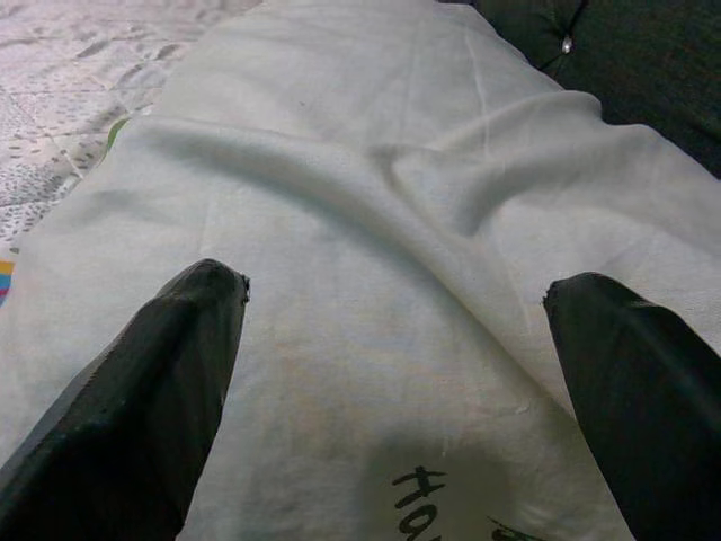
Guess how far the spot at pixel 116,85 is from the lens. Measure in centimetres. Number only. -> 56.8
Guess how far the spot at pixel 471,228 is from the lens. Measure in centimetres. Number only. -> 13.6
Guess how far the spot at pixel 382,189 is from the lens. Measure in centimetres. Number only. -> 14.2
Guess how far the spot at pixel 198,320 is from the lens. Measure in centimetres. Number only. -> 7.4
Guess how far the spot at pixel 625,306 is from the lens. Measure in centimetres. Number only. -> 7.8
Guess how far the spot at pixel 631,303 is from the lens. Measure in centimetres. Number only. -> 7.9
